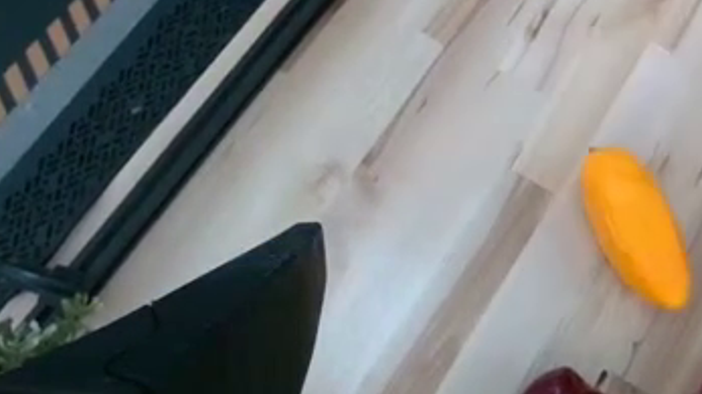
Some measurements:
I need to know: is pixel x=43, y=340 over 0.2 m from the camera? yep
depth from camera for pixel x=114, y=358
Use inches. Measured from the camera, pixel x=114, y=358 is 2.7 in away.
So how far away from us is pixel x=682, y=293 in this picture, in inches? Seen from the camera, pixel x=682, y=293 lies at a depth of 15.6 in.
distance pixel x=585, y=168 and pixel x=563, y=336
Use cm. Measured in 3D, the distance from pixel x=585, y=168 to pixel x=563, y=336 is 11.4 cm.
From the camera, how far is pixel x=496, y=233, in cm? The depth of pixel x=496, y=233 is 45.7 cm.
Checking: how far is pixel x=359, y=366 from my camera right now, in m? The depth of pixel x=359, y=366 is 0.448 m.
